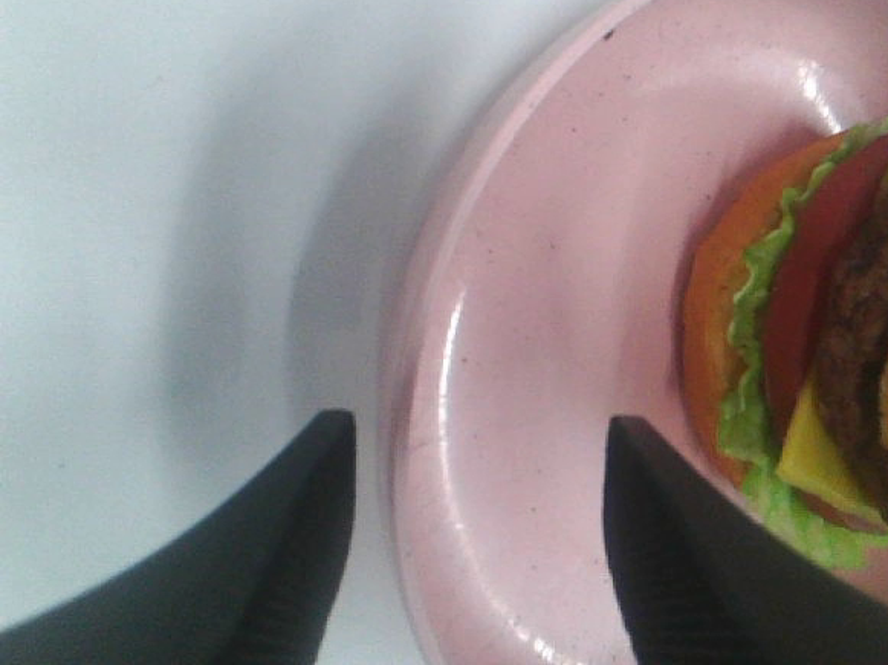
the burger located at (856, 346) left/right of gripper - right
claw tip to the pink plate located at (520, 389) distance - 4 cm
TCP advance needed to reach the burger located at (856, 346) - 4 cm
